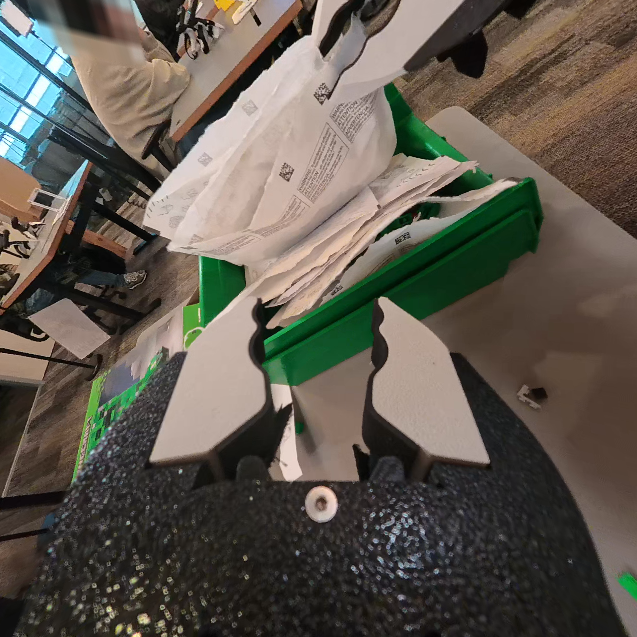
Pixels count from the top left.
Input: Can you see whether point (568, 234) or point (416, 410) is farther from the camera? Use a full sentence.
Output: In this photo, of point (568, 234) and point (416, 410), the more distant one is point (568, 234).
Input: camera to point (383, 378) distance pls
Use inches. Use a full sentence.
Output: Point (383, 378) lies at roughly 3.2in from the camera.
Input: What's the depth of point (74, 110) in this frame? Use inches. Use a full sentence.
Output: Point (74, 110) is at a depth of 156.6in.
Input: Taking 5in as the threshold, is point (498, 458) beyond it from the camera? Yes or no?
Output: no
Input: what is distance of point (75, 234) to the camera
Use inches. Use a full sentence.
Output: Looking through the camera, point (75, 234) is about 72.9in away.
